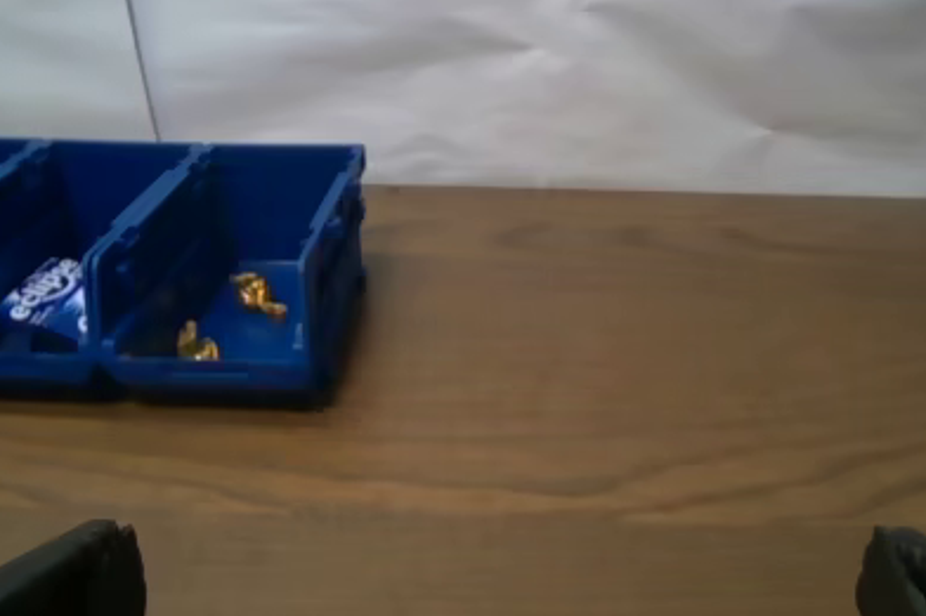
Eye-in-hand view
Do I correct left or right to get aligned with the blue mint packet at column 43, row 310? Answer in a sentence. Horizontally, the blue mint packet at column 43, row 310 is offset from the gripper to the left.
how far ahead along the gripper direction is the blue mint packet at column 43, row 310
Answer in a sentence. The along-axis distance from the fingertips to the blue mint packet at column 43, row 310 works out to 272 mm.
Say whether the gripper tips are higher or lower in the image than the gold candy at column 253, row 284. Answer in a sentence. In the image, the gripper tips appear lower than the gold candy at column 253, row 284.
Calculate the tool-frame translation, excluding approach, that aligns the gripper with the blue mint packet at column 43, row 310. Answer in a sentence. The sideways and vertical offset from the gripper's axis to the blue mint packet at column 43, row 310 is 249 mm left and 125 mm down.
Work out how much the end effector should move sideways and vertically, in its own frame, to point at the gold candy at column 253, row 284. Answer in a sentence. The alignment correction needed for the gold candy at column 253, row 284 in the gripper's own frame is 159 mm left and 141 mm down.
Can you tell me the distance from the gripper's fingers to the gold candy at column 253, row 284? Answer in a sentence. The gap from the gripper tips to the gold candy at column 253, row 284 is around 397 mm.
